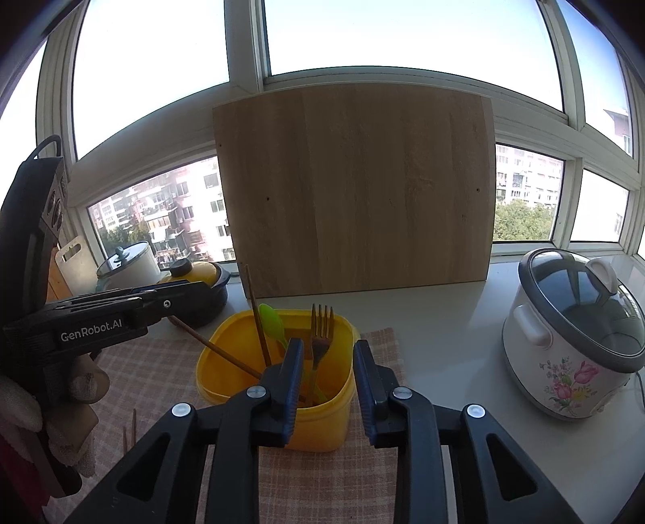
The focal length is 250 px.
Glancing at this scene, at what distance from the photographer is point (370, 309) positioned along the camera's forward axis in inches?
18.12

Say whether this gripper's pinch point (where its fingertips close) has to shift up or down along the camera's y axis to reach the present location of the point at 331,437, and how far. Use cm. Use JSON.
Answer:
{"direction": "down", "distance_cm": 11.7}

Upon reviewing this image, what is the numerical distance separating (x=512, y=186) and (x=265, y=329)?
0.704 meters

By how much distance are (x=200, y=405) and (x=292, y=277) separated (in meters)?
0.302

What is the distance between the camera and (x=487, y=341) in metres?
0.349

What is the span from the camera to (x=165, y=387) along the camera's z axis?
327mm

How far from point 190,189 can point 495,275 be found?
78.6 cm

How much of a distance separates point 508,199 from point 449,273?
0.324 m

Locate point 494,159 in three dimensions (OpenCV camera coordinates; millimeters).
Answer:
(345, -246, 373)

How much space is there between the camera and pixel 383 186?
416 mm

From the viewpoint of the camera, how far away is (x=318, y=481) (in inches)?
8.29

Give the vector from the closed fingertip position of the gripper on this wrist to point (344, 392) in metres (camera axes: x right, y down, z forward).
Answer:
(0.013, 0.046, 0.040)

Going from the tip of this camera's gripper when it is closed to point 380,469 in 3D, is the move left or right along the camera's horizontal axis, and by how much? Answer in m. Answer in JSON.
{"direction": "right", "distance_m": 0.062}

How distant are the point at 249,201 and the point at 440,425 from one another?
45.5 centimetres

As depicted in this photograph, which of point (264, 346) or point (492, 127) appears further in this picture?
point (492, 127)

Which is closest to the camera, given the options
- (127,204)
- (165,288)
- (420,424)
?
(420,424)

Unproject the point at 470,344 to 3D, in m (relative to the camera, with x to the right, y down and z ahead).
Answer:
(0.242, 0.107, 0.352)

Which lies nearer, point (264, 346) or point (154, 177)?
point (264, 346)

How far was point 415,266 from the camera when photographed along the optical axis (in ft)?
1.583

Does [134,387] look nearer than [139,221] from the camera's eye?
Yes

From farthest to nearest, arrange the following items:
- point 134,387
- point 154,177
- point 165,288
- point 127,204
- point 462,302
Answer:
point 127,204 → point 154,177 → point 462,302 → point 134,387 → point 165,288

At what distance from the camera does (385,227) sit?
450mm

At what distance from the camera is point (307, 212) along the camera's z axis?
443 millimetres

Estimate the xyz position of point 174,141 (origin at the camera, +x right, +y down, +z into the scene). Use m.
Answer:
(-0.325, -0.300, 0.401)

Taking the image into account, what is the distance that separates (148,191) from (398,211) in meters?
0.636

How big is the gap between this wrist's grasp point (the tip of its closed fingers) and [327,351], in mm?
132

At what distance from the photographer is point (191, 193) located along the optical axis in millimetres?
537
